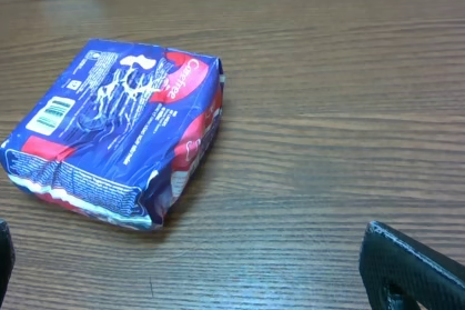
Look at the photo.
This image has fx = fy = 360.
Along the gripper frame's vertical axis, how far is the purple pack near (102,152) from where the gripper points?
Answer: Down 43 mm
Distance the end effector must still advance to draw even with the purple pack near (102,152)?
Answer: 113 mm
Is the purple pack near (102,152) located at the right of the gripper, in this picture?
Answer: No
